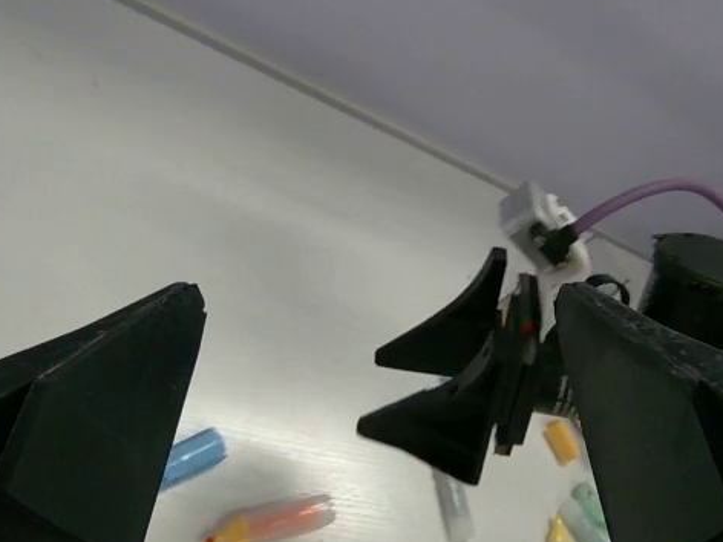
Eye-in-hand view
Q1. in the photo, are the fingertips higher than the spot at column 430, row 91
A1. no

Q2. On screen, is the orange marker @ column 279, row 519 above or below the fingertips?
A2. below

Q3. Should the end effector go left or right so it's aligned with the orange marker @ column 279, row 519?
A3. left

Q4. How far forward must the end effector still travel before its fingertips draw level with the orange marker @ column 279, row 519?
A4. 3.0 centimeters

